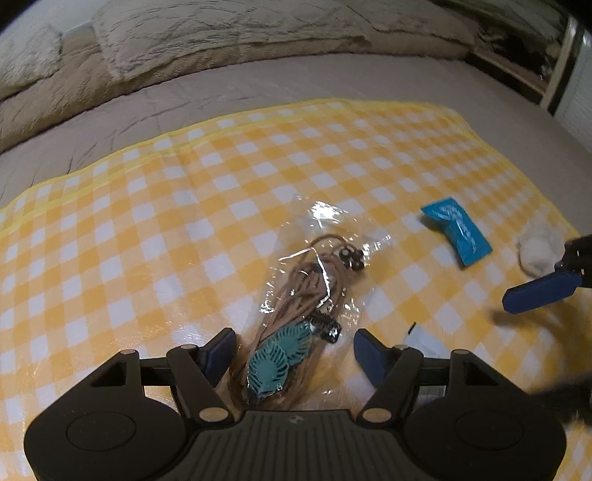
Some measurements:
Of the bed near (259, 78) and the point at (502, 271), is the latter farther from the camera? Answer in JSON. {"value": false}
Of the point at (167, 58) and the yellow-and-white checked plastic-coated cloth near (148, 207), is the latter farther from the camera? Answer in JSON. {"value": false}
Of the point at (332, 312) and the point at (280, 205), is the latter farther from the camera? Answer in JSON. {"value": true}
